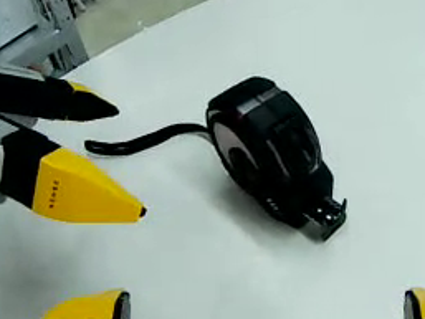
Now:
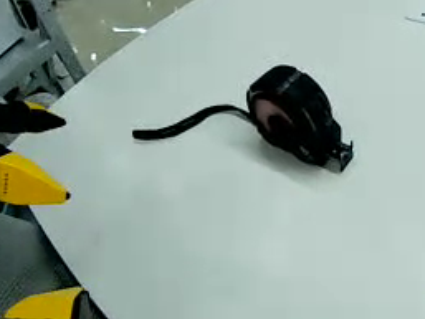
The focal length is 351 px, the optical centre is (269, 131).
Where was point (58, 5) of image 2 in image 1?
[97, 2]
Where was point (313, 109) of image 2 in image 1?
[284, 145]
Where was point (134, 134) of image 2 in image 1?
[87, 146]
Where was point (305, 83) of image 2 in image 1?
[279, 106]
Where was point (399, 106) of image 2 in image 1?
[422, 153]
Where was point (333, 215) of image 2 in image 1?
[295, 304]
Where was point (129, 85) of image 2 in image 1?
[108, 86]
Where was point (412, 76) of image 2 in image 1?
out of view
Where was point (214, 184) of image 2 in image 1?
[153, 225]
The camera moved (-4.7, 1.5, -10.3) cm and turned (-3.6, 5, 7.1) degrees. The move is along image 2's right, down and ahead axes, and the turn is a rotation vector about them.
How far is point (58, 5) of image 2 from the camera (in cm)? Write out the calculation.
In image 1: (97, 2)
Lens distortion: too large to triangulate
Depth ≈ 366.2 cm
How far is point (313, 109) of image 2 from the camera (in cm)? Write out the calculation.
In image 1: (284, 145)
Lens distortion: small
Without the rotation = (284, 145) rotated by (3.6, -5, -7.1) degrees = (254, 123)
Parallax in x = 254 − 313 = -59 px
Pixels from centre = 254 − 269 = -15 px
Depth = (focal length × move right − pixels from centre × move ahead) ÷ parallax = (351 × (-4.7) − (-15) × (-10.3)) ÷ (-59) = (-1649.7 − 154.5) ÷ (-59) = -1804.2 ÷ (-59) = 30.6 cm
